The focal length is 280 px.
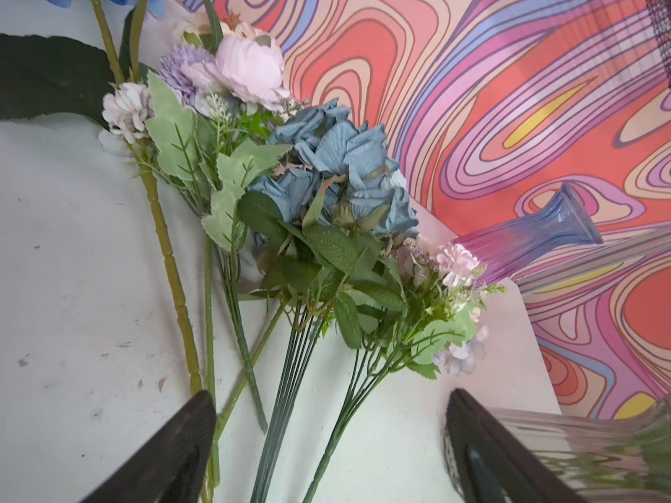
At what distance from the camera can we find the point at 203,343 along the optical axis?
0.720ft

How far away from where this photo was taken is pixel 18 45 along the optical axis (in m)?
0.21

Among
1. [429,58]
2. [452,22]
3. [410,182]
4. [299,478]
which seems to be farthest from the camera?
[410,182]

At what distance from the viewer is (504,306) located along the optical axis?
0.68m

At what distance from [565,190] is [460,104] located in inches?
8.31

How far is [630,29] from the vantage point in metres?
0.40

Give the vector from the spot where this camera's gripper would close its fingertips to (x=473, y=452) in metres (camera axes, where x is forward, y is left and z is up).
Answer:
(-0.015, -0.040, -0.003)

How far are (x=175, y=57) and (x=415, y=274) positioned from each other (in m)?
0.25

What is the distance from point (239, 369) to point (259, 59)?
218 millimetres

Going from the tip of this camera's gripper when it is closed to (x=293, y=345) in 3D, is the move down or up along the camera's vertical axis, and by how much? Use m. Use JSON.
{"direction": "down", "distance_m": 0.020}

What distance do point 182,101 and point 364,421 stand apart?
1.019 feet

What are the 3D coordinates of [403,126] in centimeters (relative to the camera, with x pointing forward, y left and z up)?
(52.1, -12.6, 21.8)

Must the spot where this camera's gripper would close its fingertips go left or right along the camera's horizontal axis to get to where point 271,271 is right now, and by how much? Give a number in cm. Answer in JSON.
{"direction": "left", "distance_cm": 4.7}

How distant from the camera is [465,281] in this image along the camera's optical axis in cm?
23.7

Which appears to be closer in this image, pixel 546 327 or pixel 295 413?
pixel 295 413

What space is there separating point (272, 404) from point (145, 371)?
100 millimetres

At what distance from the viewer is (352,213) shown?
24.0 cm

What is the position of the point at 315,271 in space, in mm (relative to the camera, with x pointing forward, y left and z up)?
(207, 15, -14)

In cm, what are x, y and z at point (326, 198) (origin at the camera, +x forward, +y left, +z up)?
(24.6, 0.8, 4.4)

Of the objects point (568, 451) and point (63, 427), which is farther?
point (568, 451)

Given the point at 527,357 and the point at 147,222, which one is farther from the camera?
the point at 527,357

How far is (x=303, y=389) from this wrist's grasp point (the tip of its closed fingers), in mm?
182

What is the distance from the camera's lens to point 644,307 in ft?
2.12

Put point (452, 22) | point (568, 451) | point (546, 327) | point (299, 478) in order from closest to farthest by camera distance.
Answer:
point (299, 478), point (568, 451), point (452, 22), point (546, 327)

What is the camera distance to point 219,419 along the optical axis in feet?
0.67

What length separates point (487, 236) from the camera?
20.24 inches

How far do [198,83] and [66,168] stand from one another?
11.9 cm
